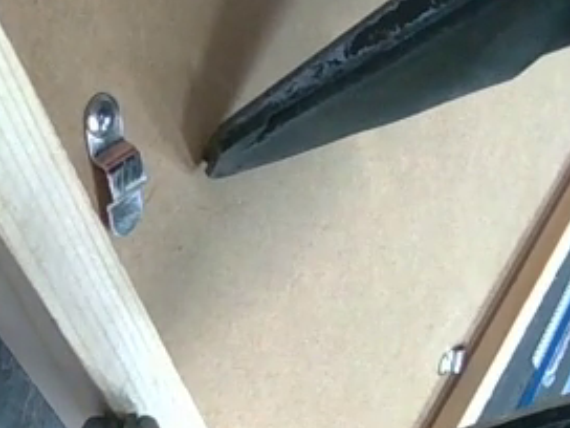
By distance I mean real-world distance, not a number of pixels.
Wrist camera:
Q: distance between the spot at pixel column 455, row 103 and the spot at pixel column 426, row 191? 0.024 m.
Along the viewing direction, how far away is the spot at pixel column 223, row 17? 0.157 m.
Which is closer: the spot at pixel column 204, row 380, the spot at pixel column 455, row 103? The spot at pixel column 204, row 380.
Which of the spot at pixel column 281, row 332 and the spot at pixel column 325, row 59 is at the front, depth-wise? The spot at pixel column 325, row 59.
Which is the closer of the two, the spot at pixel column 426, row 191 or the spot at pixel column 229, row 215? The spot at pixel column 229, row 215.
